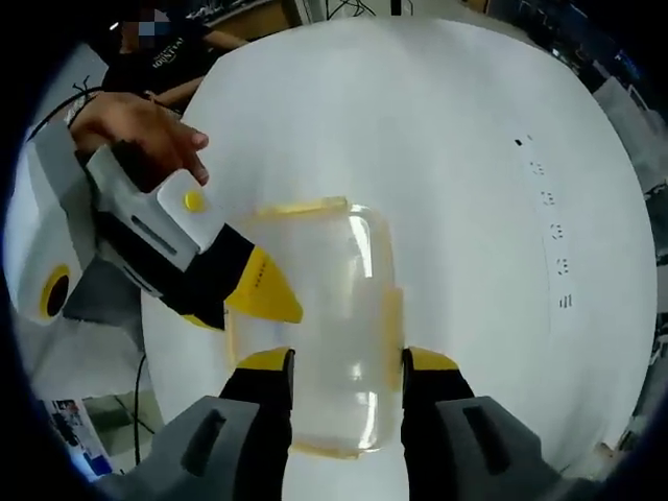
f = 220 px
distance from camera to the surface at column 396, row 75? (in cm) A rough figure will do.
about 24 centimeters
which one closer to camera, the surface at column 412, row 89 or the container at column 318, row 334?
the container at column 318, row 334
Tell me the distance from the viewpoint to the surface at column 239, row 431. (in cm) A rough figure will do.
about 4 centimeters
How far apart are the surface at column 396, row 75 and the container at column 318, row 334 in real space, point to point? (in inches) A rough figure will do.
about 14 inches
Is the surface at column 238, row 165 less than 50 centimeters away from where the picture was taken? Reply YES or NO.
YES
